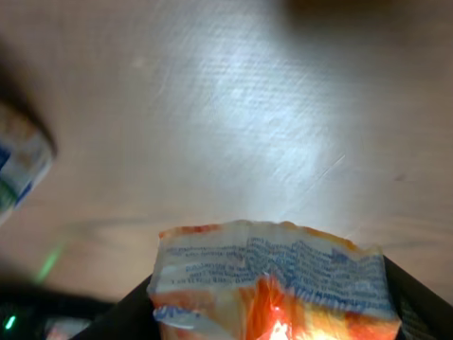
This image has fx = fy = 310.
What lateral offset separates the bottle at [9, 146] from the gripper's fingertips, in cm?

Left by 14.4 centimetres.

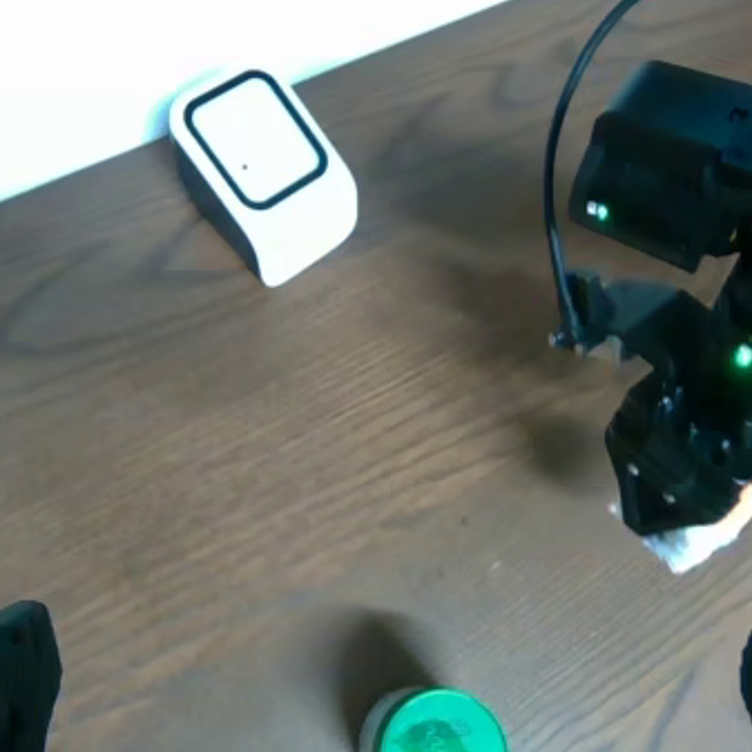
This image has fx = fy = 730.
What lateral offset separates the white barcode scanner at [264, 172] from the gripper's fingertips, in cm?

Left by 8.7 centimetres.

